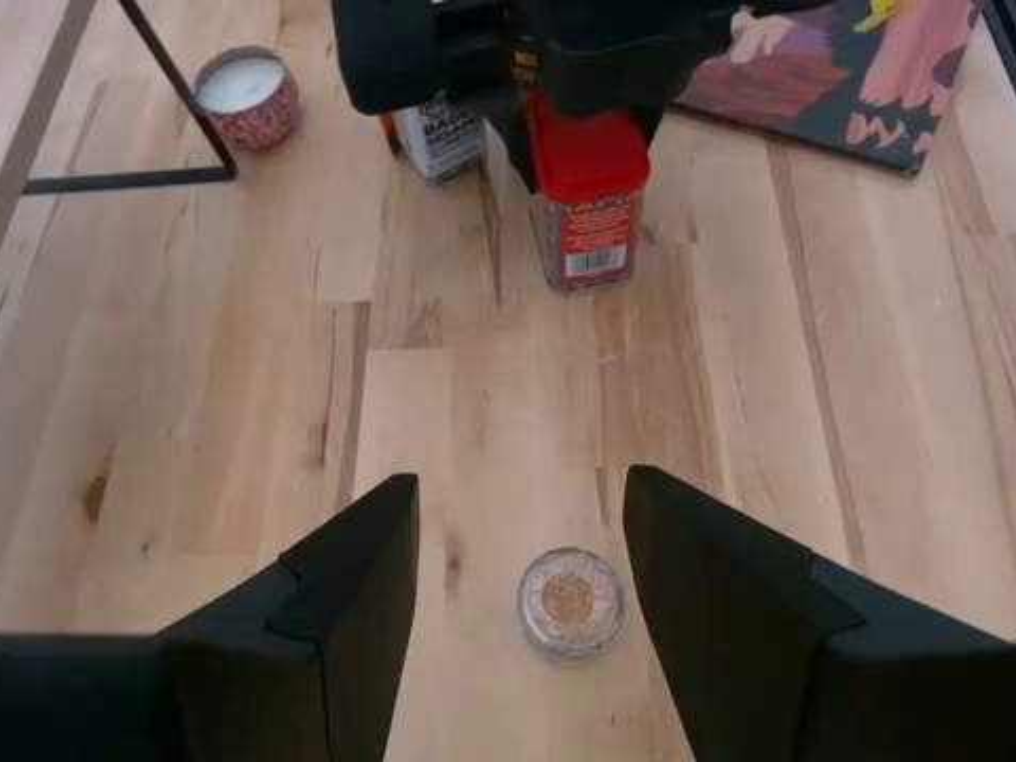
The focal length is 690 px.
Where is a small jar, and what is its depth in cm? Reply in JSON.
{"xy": [593, 166], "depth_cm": 29.5}
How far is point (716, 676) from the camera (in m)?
0.08
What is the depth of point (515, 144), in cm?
30.6
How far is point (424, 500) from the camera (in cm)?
32.7
